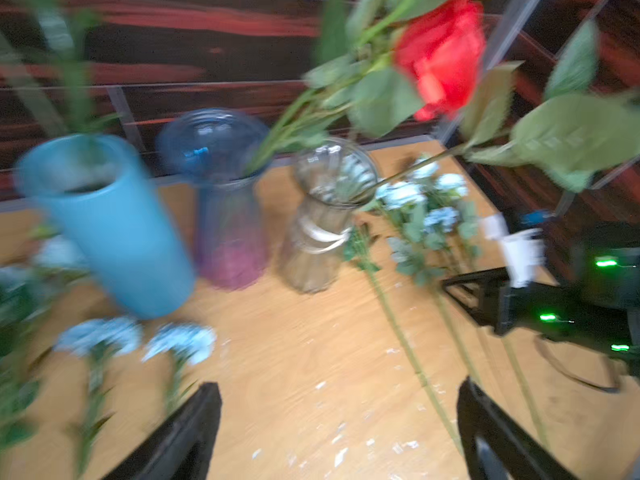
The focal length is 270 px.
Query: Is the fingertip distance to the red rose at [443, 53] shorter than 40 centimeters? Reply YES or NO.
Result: YES
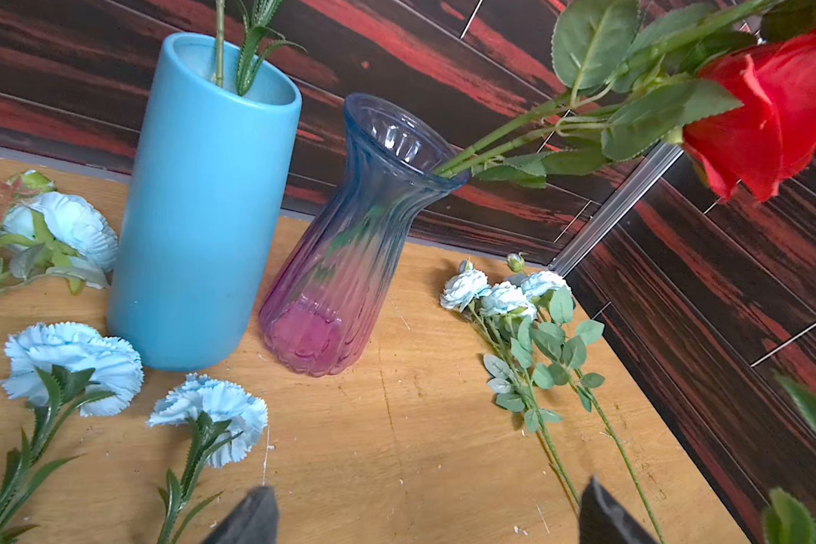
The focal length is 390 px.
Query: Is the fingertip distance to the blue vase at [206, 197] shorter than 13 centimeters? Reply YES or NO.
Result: NO
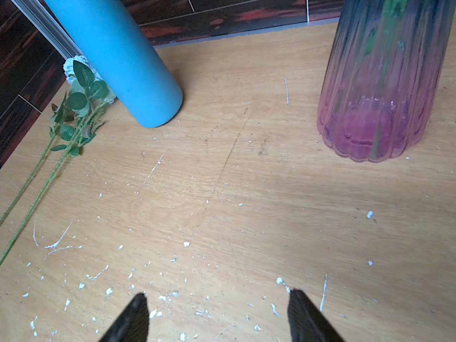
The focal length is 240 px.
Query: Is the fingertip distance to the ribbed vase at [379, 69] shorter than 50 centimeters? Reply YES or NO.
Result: YES
